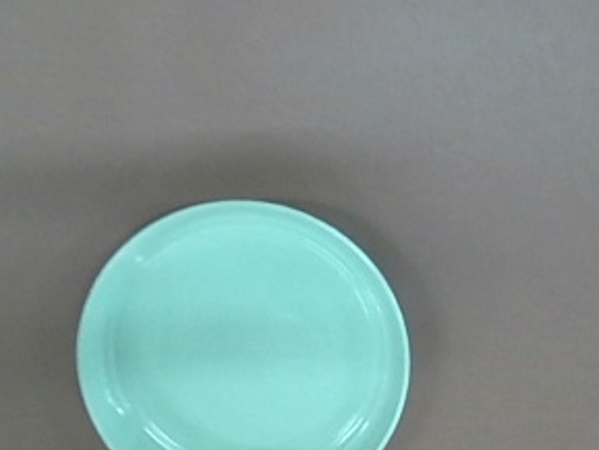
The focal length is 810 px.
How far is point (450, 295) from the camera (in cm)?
49.4
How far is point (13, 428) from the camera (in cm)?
51.4
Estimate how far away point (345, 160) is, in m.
0.477
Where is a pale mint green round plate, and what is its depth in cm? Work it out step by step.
Location: (247, 351)
Endpoints: (77, 358), (407, 358)
Apparent size = 407 - 77 = 330 px
Physical size ≈ 19.6 cm
Depth = focal length · physical size / apparent size = 810 · 19.6 / 330 = 48.1 cm
